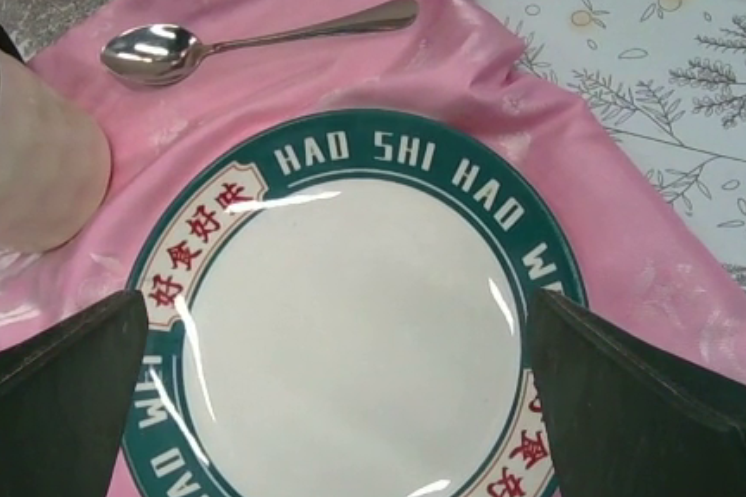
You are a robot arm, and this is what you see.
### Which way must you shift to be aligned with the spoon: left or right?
left

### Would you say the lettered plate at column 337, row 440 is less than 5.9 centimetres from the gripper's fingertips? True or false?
false

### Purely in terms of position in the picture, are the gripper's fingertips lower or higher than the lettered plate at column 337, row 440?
higher

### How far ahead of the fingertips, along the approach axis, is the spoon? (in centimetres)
21.5 centimetres

